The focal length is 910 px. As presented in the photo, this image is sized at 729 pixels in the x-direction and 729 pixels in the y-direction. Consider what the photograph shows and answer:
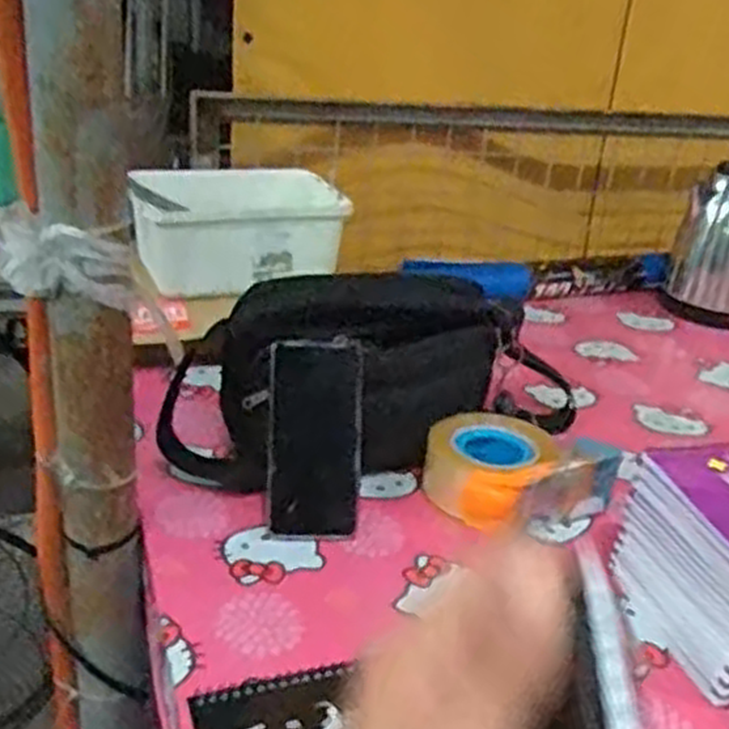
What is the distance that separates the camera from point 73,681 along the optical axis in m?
0.78

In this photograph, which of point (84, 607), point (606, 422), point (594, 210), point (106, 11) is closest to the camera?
point (106, 11)

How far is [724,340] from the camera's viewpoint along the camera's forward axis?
1.24 metres

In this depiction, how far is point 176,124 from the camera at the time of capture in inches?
49.83

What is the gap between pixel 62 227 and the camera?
604 millimetres

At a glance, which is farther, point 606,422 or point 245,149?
point 245,149

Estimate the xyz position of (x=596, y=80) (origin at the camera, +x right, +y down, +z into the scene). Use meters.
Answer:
(0.364, -0.444, 1.457)

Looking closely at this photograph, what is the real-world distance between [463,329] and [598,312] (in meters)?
0.53

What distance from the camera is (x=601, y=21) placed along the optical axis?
4.689 ft

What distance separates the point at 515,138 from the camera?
1372mm

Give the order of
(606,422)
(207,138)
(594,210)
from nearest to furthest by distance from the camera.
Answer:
1. (606,422)
2. (207,138)
3. (594,210)

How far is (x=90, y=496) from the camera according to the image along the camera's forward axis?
69.1cm

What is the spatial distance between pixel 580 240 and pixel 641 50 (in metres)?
0.30

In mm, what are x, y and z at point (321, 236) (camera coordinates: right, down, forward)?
(-49, -146, 1059)

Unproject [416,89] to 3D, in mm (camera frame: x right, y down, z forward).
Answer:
(83, -431, 1467)

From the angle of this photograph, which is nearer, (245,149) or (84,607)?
(84,607)

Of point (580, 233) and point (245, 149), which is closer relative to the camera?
point (245, 149)

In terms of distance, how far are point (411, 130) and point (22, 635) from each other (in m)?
0.84

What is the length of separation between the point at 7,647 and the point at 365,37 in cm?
99.1

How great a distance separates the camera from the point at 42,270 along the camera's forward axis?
61.0cm

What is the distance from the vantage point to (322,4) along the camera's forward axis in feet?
4.45

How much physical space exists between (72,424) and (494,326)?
15.20 inches

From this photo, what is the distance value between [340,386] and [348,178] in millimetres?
630
